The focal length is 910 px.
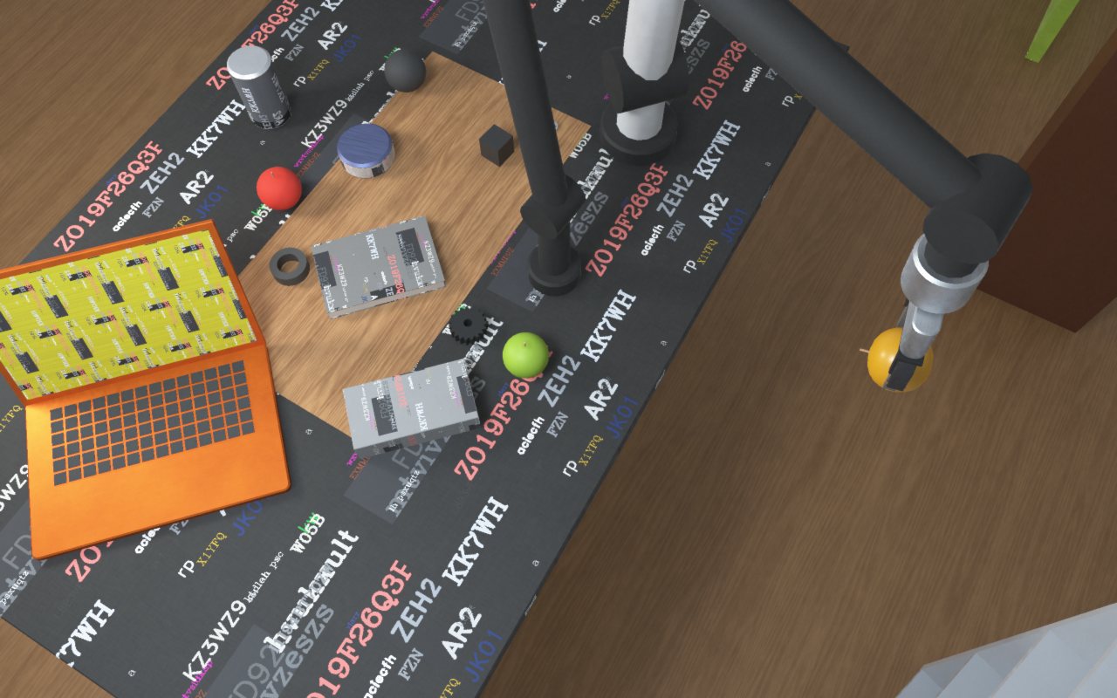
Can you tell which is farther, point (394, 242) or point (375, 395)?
point (394, 242)

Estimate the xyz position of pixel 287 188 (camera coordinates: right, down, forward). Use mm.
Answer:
(-401, -238, 1343)

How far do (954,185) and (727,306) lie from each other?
1.50 meters

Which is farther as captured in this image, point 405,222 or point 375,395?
point 405,222

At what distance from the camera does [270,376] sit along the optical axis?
49.40 inches

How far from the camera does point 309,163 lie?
1.43m

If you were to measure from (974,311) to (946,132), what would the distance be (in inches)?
21.19

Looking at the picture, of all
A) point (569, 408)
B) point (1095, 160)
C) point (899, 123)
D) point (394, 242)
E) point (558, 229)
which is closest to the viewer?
point (899, 123)

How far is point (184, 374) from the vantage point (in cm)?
125.6

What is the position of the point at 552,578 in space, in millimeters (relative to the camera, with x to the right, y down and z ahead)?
(-12, 483, 1914)

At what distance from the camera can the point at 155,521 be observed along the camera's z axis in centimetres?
116.8

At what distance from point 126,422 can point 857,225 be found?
5.758ft

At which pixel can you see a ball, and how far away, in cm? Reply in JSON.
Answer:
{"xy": [405, 71], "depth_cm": 142.9}

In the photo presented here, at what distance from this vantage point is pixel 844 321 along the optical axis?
2170mm

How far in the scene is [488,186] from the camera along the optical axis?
4.605 ft

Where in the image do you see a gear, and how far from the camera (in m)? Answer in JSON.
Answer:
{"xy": [468, 331], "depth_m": 1.276}

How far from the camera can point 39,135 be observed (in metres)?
2.43

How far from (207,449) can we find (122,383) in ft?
0.54

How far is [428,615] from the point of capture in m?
1.13
